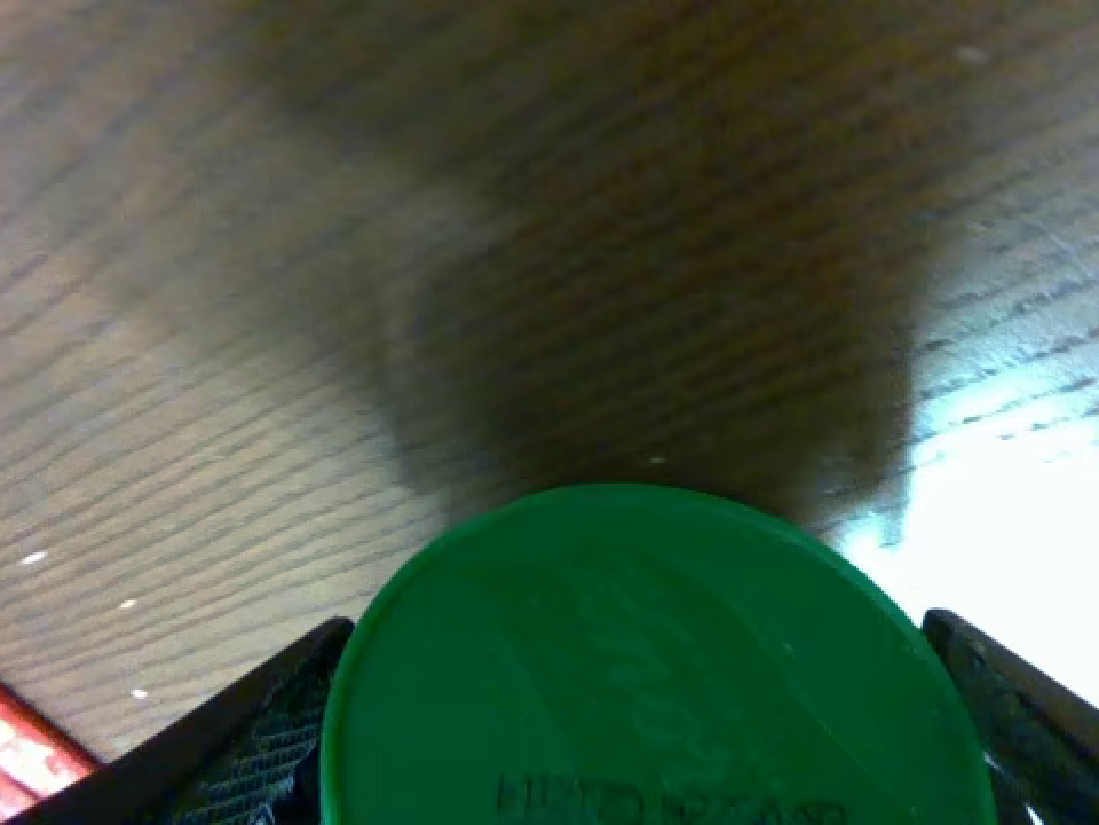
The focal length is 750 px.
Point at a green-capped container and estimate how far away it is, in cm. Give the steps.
Position in the image: (630, 663)
Edge pixels: (344, 655), (933, 655)
Apparent size = 933 - 344 = 589 px
True size ≈ 6.3 cm
Depth = focal length * true size / apparent size = 750 * 6.3 / 589 = 8.0 cm
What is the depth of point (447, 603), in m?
0.08
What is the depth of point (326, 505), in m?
0.12
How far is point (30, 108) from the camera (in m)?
0.09
